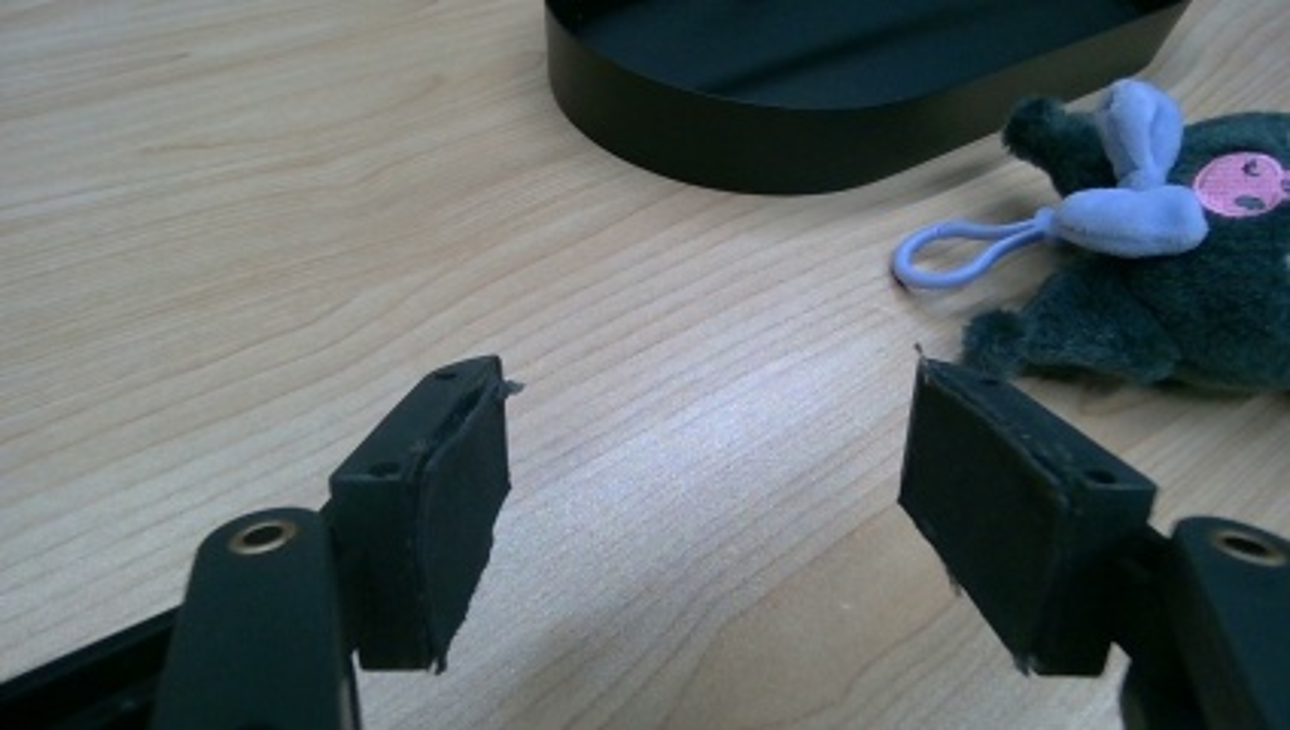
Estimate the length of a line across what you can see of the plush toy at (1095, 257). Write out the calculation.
Actual span: about 6.8 cm
Edge pixels: (1089, 368), (1104, 97)
Span in the image = sqrt((1104 - 1089)^2 + (368 - 97)^2) = 271 px
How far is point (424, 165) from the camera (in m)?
0.21
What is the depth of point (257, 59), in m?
0.24
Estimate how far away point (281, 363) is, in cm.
15.9
